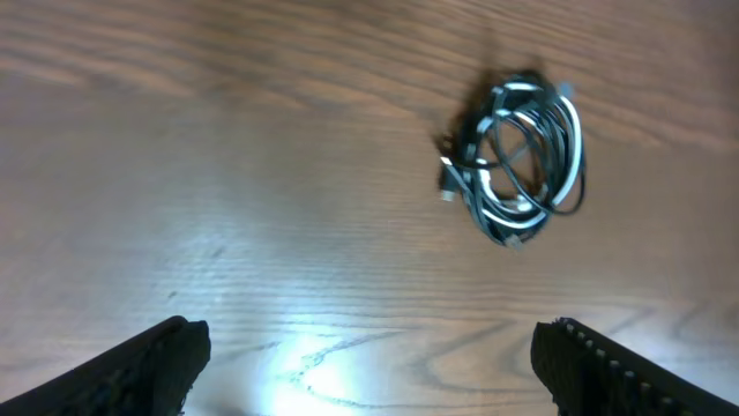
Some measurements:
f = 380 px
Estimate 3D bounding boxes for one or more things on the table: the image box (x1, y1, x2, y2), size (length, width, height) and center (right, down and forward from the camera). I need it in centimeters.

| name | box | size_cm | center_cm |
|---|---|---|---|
| black coiled cable | [441, 72, 585, 247] | [14.6, 12.1, 3.1] | [12.9, -2.8, 31.6] |

